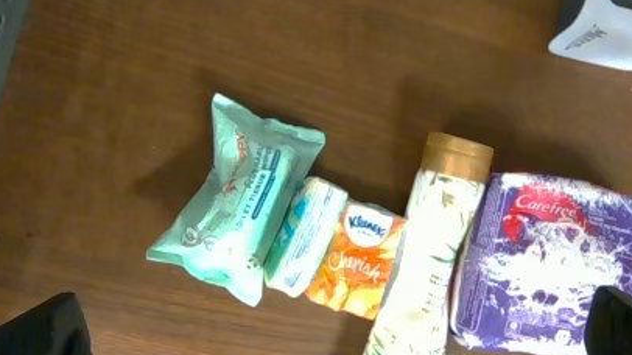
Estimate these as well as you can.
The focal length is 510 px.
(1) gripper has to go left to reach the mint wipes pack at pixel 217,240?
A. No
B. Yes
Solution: B
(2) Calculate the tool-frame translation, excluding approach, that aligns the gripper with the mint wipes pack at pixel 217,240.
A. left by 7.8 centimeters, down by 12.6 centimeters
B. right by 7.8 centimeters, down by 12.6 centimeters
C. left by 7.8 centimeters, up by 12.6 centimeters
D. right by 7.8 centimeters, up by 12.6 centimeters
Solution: A
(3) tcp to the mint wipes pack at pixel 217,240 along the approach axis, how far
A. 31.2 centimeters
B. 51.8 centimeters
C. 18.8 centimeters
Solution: C
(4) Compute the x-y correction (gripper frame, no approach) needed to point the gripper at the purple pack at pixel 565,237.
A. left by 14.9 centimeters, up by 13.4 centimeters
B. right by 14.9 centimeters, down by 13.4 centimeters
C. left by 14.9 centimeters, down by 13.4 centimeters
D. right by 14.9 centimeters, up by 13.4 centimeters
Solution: B
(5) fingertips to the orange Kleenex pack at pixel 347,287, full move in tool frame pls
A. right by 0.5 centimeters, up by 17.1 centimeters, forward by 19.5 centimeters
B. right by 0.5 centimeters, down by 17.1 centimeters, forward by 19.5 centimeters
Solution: B
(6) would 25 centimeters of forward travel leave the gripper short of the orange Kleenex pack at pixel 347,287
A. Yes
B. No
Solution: B
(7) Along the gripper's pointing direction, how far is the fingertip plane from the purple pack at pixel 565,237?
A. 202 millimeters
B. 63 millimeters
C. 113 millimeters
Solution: A
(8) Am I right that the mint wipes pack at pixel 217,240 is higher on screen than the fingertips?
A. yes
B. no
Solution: A
